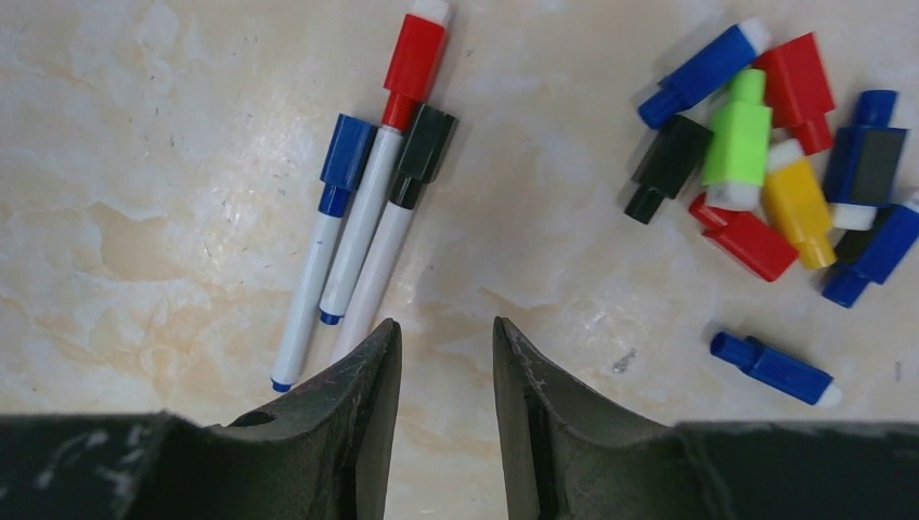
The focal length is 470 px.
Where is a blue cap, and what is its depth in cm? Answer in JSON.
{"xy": [876, 103], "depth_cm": 13.6}
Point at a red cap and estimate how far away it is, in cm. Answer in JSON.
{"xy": [738, 232], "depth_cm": 14.4}
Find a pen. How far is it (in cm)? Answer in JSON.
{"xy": [416, 168], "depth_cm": 15.0}
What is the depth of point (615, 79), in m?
0.149
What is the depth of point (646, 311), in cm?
16.3
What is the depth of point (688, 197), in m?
0.154
